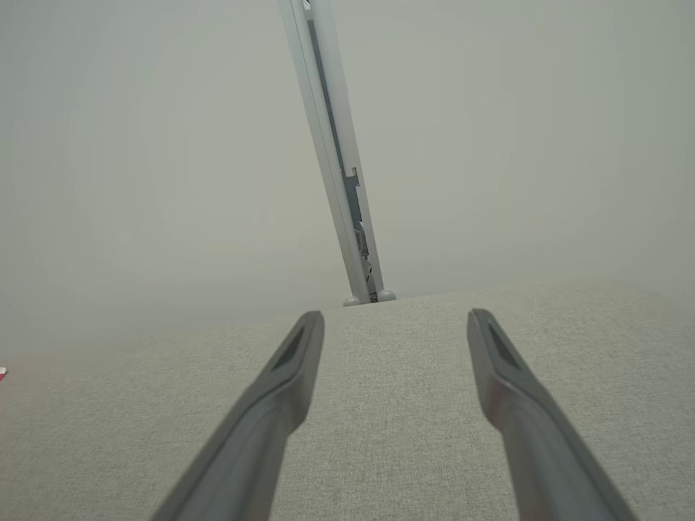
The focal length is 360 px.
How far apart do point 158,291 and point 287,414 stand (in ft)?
2.699

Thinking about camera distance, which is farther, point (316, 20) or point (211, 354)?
point (316, 20)

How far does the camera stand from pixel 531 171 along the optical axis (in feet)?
2.023

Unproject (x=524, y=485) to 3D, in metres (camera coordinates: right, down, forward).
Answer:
(0.033, 0.042, 0.060)

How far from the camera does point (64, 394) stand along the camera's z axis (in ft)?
1.298

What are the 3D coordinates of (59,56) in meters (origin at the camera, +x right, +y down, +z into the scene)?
(-0.480, -0.340, 0.662)

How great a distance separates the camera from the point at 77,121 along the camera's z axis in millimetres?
696

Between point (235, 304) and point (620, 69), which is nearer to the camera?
point (620, 69)

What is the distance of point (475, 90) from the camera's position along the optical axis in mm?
591

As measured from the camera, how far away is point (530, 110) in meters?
0.584

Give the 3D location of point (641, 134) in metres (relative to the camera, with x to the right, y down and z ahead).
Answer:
(0.499, -0.217, 0.562)

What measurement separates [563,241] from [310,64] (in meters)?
0.551

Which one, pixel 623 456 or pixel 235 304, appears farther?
pixel 235 304

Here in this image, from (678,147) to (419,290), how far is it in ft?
1.718

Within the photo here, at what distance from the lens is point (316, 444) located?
9.82 inches

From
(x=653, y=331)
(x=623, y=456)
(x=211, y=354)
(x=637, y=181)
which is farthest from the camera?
(x=637, y=181)

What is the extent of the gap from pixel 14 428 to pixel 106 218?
1.618ft

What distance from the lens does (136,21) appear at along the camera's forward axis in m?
0.629

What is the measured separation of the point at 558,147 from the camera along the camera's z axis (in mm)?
595

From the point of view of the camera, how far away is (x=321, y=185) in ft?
2.241

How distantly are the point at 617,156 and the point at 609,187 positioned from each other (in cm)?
5.4

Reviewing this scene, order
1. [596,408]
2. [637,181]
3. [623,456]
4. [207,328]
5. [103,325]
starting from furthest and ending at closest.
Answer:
1. [103,325]
2. [637,181]
3. [207,328]
4. [596,408]
5. [623,456]

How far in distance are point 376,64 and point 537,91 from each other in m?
0.267
